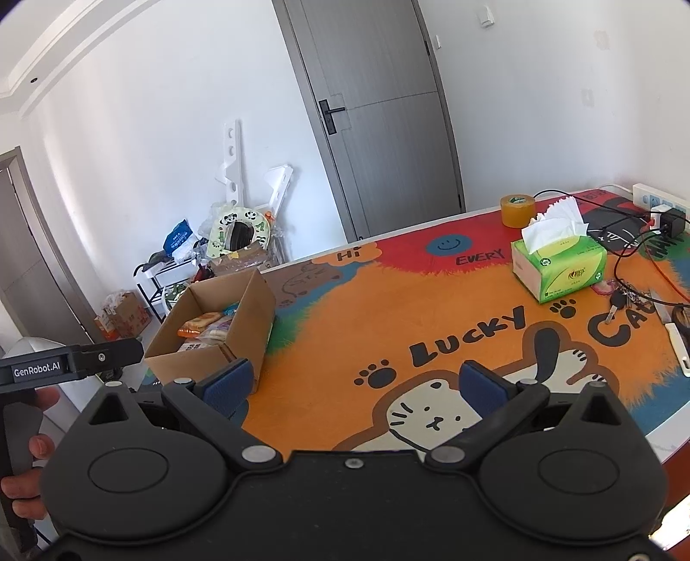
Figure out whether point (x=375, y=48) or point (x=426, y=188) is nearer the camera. Point (x=375, y=48)
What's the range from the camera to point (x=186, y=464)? 0.05 meters
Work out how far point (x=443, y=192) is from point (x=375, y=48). 1.08 meters
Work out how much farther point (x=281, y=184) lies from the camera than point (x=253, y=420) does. 1.50 meters
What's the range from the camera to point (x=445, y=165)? 2.01 meters
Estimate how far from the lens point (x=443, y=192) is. 2.10 meters
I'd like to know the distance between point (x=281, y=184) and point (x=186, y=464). 1.99 meters
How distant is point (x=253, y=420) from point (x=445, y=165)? 2.04 meters
